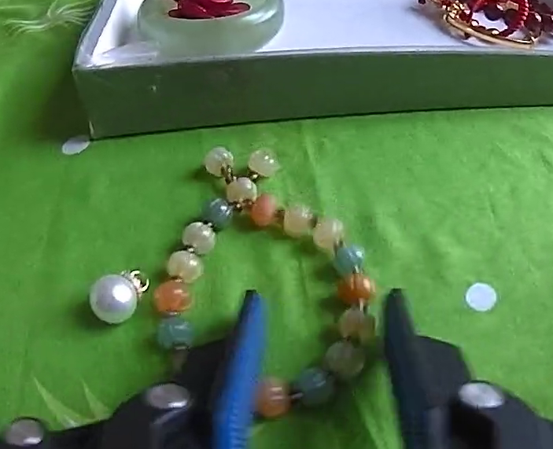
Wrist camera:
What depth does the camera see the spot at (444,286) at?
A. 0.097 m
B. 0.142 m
B. 0.142 m
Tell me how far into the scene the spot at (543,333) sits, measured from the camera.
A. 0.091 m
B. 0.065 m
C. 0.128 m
C. 0.128 m
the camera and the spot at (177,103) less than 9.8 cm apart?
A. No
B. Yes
A. No
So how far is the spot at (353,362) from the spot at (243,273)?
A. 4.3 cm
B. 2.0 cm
A. 4.3 cm
